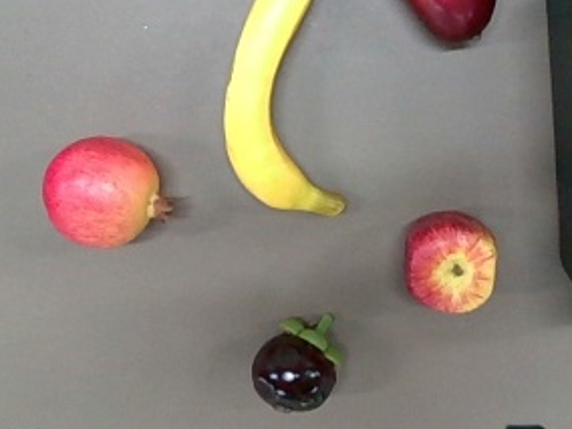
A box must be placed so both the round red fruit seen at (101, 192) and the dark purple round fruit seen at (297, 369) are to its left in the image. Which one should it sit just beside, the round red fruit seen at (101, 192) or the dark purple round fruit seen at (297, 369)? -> The dark purple round fruit
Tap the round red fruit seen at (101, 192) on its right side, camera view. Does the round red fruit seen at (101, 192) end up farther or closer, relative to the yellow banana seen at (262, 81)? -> Farther
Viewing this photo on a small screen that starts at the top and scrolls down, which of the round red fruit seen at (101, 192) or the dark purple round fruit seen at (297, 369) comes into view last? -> The dark purple round fruit
